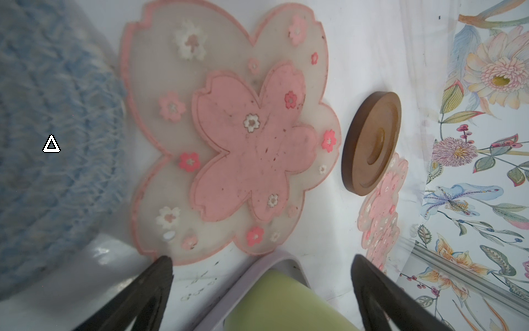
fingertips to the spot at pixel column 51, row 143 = 0.094 m
